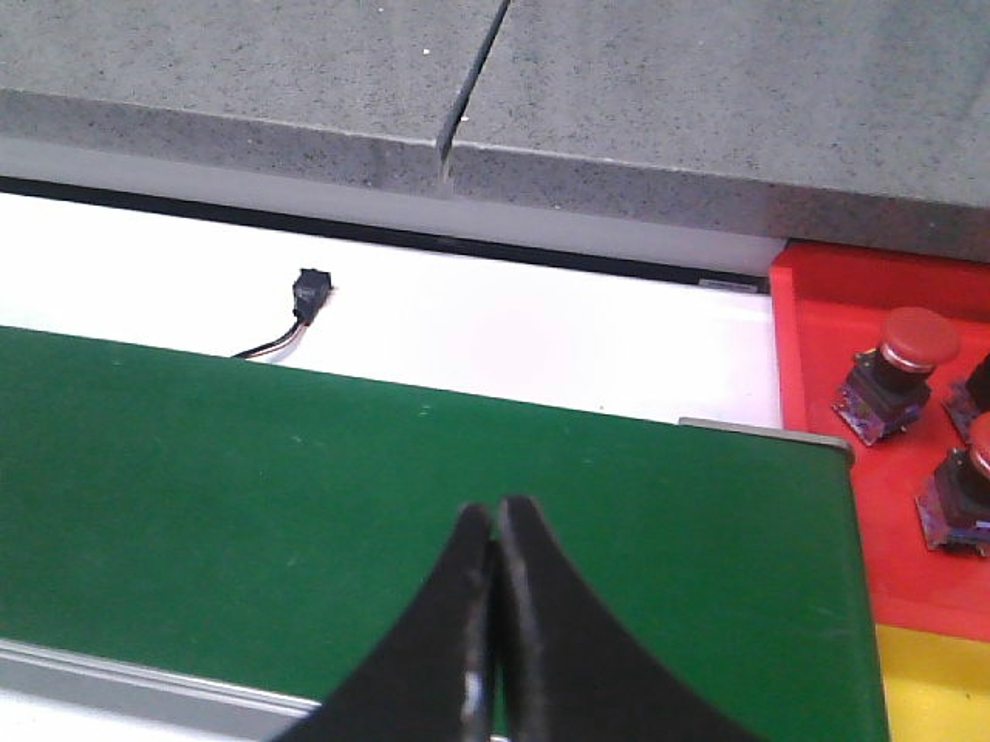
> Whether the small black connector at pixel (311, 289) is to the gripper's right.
No
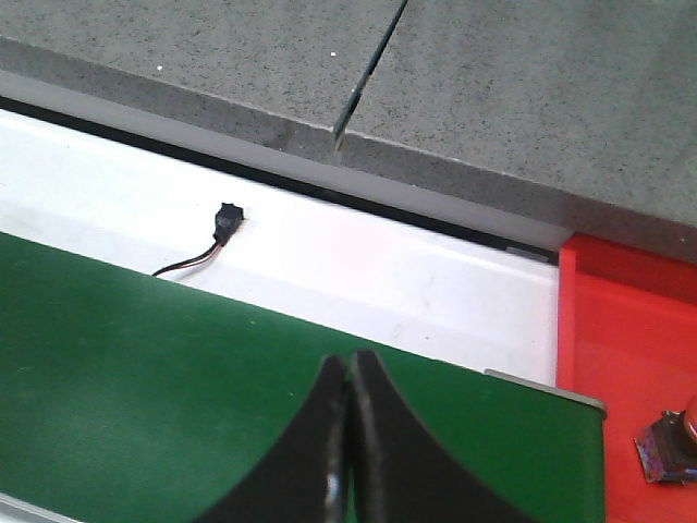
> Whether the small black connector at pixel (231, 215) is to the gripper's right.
No
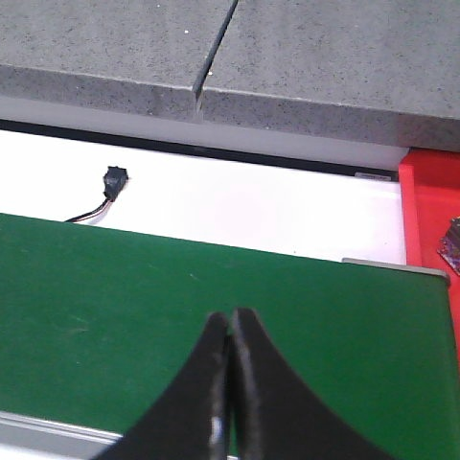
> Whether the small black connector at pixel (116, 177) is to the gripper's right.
No
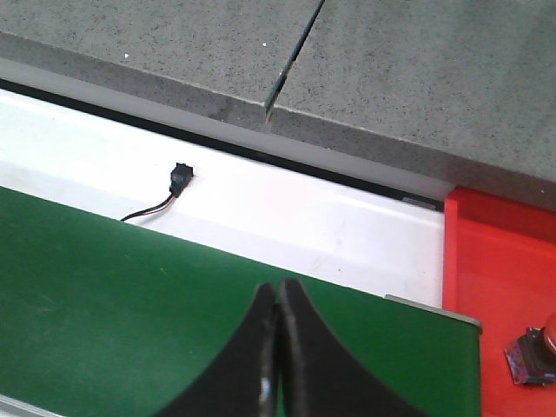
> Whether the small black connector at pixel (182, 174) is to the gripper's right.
No
